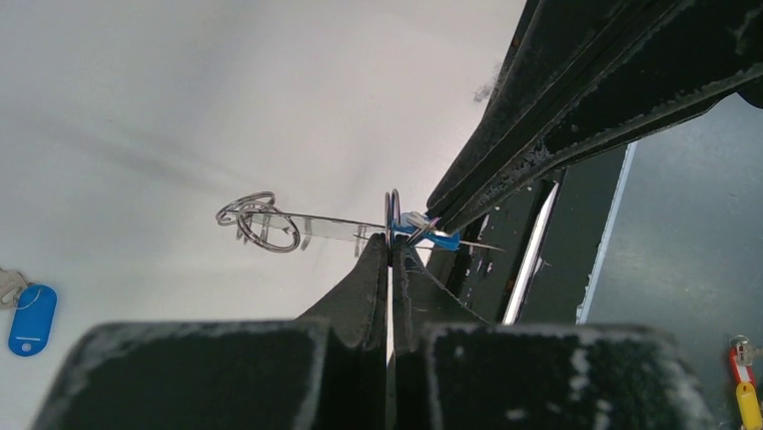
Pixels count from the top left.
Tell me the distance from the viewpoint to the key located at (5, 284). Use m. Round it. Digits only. 0.29
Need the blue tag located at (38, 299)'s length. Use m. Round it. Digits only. 0.05
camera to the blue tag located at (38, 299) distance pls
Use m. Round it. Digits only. 0.29
